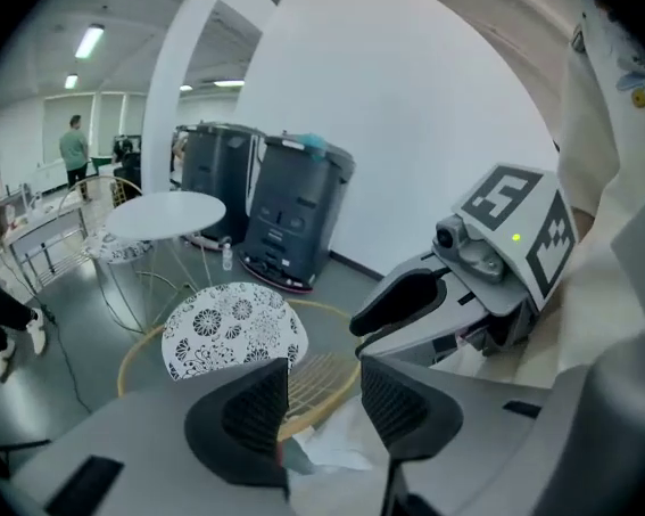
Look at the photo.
**Question:** Is point <307, 158> nearer to the camera than point <257, 191>, or the other way round?
**Answer:** point <307, 158>

**Question:** I'm checking: point <350, 265> further than 300 cm from the camera? Return a boolean.
**Answer:** false

**Question:** Work out how far point <398, 212> is from the camera's viewpoint. I need it in centimetres. Just the number.
**Answer:** 140.0

**Question:** Depth estimate for point <220, 194>, please. I need it in centimetres. Just the number.
**Answer:** 117.9

**Question:** Depth check: which is nearer the camera, point <239, 373> or point <469, 309>?
**Answer:** point <239, 373>

**Question:** So how far is point <257, 191> from point <398, 212> (centimetres)? Just the number.
**Answer:** 113.5

